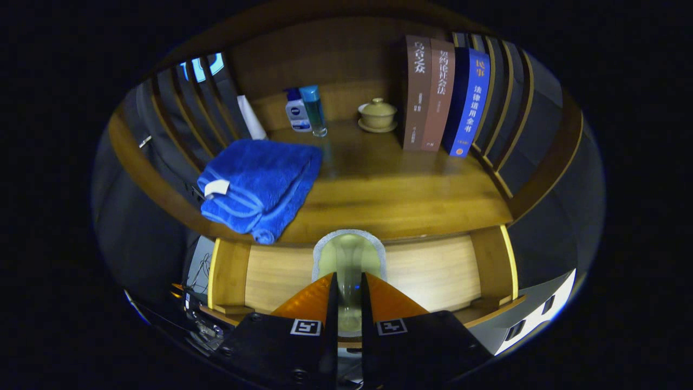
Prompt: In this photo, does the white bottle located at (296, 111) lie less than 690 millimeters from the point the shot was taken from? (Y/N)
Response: Y.

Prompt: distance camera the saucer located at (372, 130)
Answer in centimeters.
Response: Close to 34.0 centimeters.

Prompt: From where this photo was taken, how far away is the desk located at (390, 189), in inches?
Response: I'd estimate 10.3 inches.

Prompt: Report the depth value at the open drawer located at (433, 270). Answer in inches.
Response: The depth is 11.3 inches.

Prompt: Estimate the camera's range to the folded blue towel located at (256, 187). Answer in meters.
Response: Somewhere near 0.210 meters.

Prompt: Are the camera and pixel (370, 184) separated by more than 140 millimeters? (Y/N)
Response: Y.

